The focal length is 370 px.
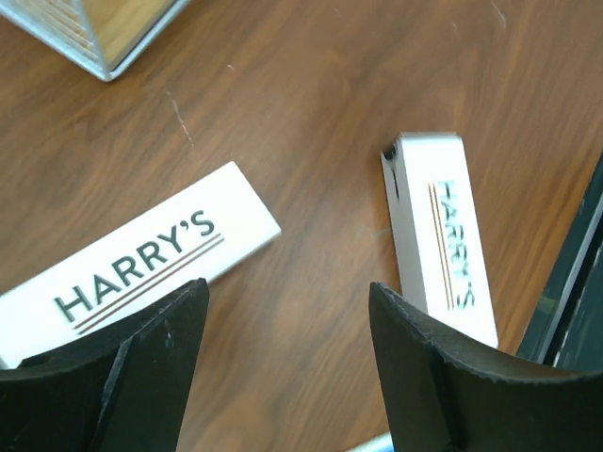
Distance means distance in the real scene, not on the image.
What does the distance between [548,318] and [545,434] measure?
1.126 ft

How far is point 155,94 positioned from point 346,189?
0.159m

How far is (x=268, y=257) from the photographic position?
0.886 feet

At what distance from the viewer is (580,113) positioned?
1.250ft

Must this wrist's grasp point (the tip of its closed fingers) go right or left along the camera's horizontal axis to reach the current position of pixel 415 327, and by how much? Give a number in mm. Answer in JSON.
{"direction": "right", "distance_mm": 36}

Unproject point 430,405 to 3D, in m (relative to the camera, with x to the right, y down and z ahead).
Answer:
(0.026, 0.038, 0.078)

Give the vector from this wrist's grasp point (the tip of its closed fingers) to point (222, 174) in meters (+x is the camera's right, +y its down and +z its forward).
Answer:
(-0.046, -0.059, 0.088)

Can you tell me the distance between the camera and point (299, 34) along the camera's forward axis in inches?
11.98

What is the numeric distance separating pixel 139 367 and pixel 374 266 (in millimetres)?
225

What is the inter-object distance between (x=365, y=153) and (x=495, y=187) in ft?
0.430

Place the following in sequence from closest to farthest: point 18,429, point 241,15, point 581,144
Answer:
point 18,429, point 241,15, point 581,144

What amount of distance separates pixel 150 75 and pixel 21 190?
11.6 cm

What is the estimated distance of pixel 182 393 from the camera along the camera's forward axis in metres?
0.118

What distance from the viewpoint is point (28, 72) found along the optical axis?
0.245 m

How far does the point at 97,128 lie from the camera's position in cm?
25.1

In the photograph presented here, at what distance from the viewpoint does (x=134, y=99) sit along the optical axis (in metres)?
0.261

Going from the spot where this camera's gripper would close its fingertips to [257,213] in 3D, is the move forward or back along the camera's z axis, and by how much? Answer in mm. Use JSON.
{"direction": "forward", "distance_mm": 90}

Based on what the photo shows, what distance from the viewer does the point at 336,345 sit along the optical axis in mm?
274

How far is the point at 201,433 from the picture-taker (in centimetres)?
24.0

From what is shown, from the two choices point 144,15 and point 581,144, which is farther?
point 581,144

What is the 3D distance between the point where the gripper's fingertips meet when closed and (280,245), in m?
0.127

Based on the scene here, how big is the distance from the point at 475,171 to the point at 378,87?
4.59 inches

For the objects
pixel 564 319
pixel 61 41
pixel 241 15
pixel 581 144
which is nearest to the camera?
pixel 61 41

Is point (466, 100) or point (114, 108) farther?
point (466, 100)

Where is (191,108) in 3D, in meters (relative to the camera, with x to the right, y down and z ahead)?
(-0.086, -0.089, 0.271)

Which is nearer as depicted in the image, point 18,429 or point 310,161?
point 18,429

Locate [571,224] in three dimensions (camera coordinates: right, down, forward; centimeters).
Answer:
(25.8, -0.4, 35.5)
